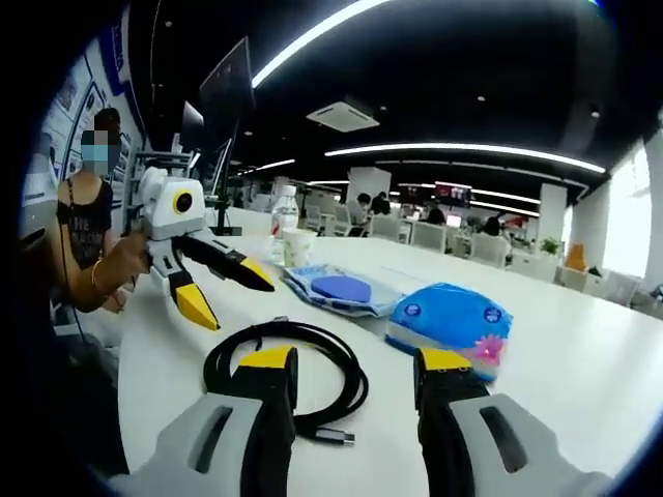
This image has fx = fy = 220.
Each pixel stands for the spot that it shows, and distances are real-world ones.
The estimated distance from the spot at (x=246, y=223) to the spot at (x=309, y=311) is 212 centimeters.
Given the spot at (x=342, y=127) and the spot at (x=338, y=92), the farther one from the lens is the spot at (x=342, y=127).
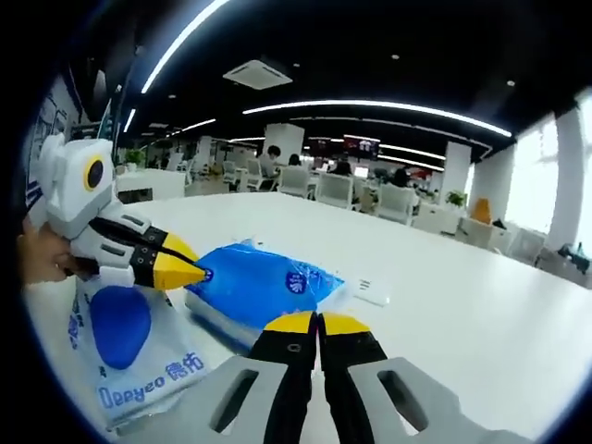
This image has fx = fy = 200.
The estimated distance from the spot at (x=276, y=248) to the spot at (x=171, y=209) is 38 centimeters.
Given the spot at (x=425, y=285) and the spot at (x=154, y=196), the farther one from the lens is the spot at (x=154, y=196).
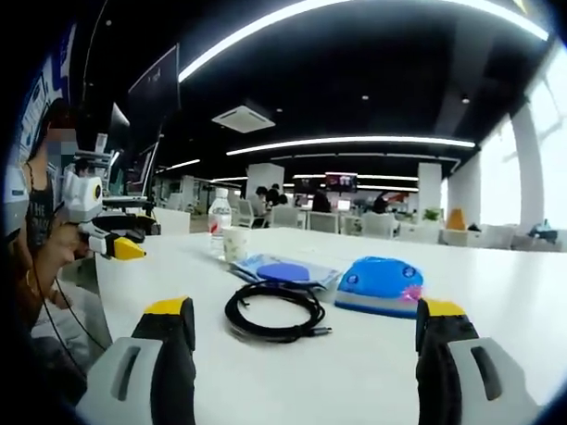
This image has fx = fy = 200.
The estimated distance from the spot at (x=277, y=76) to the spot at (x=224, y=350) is 325 centimeters.
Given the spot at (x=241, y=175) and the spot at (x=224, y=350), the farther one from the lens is the spot at (x=241, y=175).
